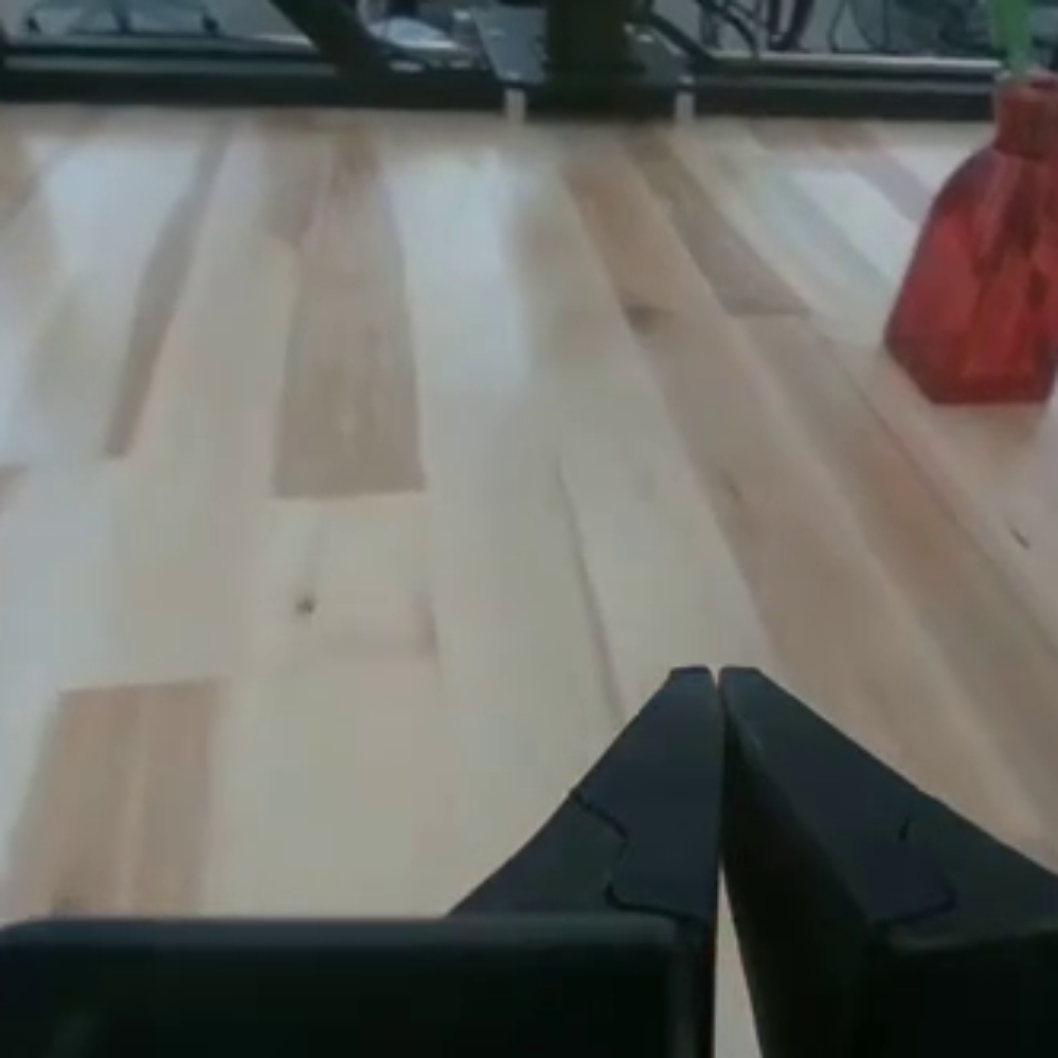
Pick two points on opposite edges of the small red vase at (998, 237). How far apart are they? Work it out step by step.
Real size ≈ 11.3 cm
Edges: (960, 401), (1036, 76)
Size in pixels = sqrt((1036 - 960)^2 + (401 - 76)^2) = 334 px
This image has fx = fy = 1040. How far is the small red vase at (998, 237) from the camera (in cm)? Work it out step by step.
Depth = focal length * real size / size in pixels = 1040 * 11.3 / 334 = 35.2 cm
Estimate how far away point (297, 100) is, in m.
0.62
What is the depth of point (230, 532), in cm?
29.4
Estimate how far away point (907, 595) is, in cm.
29.6
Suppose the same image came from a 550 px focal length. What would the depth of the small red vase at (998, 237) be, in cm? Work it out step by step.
Depth = focal length * real size / size in pixels = 550 * 11.3 / 334 = 18.6 cm
